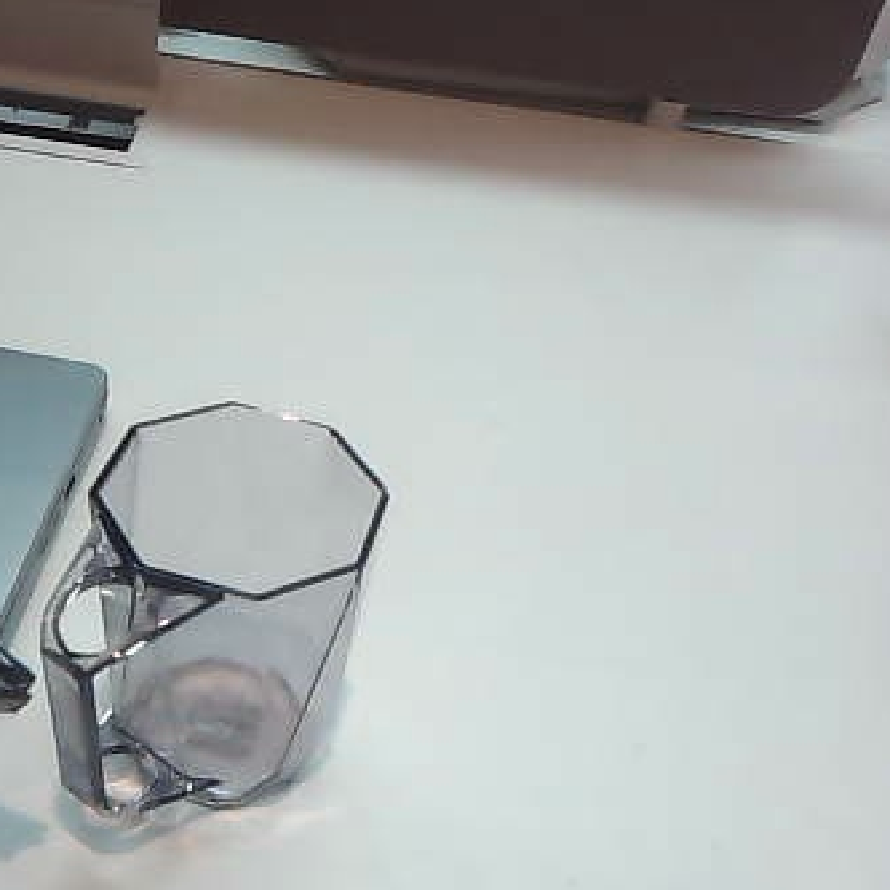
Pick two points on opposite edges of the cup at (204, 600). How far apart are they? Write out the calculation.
Actual size: about 12.5 cm
Opposite edges: (152, 807), (253, 411)
Size in pixels = sqrt((253 - 152)^2 + (807 - 411)^2) = 409 px
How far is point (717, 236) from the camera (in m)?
0.684
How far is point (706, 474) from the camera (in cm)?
52.7
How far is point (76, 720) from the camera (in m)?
0.320
